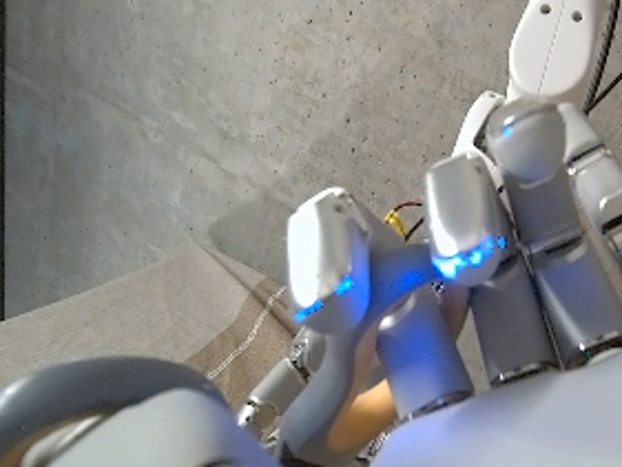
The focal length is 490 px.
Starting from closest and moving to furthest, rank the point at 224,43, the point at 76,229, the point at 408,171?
1. the point at 408,171
2. the point at 224,43
3. the point at 76,229

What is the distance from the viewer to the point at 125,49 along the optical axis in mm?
1308

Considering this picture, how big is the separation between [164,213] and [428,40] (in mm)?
784

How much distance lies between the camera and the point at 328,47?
1022 millimetres

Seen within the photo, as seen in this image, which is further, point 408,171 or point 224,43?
point 224,43

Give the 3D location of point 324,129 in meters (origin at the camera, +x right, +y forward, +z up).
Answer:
(0.037, 1.073, 0.200)

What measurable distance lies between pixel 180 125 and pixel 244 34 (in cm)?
26.8

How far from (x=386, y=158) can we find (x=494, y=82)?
262mm

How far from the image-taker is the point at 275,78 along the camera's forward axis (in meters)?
1.109

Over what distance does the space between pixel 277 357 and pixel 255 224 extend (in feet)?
1.120

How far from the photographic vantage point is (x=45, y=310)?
0.988 meters

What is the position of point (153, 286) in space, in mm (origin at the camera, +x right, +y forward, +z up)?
(-292, 1118, -100)

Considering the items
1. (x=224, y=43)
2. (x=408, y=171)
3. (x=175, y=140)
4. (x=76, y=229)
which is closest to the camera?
(x=408, y=171)

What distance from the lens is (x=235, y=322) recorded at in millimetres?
1066

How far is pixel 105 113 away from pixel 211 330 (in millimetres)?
634

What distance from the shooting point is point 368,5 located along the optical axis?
95.5 cm

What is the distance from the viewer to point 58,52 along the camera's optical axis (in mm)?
1423

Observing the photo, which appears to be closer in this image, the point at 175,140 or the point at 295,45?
the point at 295,45

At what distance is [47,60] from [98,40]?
180mm

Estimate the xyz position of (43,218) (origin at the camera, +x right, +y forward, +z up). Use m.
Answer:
(-0.691, 1.629, 0.035)

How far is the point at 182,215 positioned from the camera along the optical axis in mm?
1350

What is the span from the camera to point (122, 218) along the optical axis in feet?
4.798

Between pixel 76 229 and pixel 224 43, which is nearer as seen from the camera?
pixel 224 43
